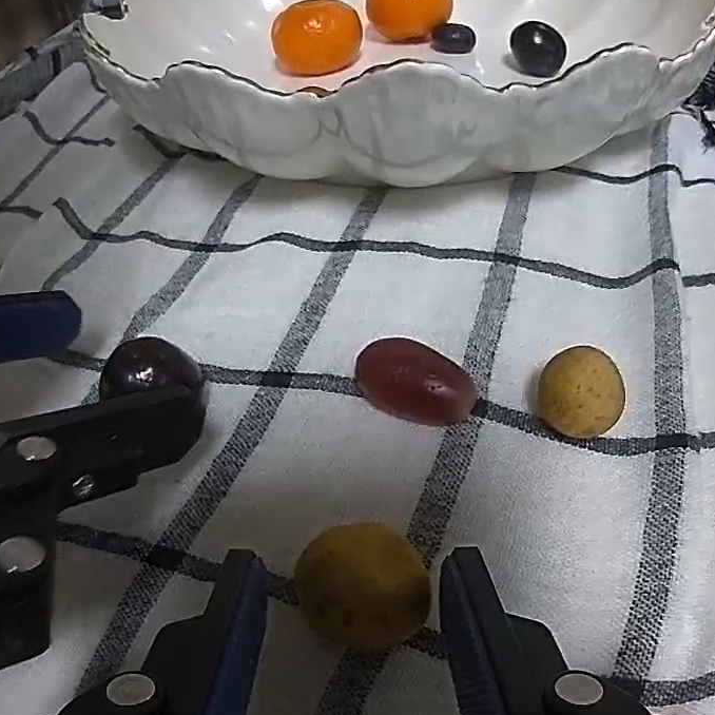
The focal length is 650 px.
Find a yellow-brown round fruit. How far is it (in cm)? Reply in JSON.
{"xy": [363, 581], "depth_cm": 12.1}
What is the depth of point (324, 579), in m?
0.12
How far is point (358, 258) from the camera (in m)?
0.21
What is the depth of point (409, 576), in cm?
12.2
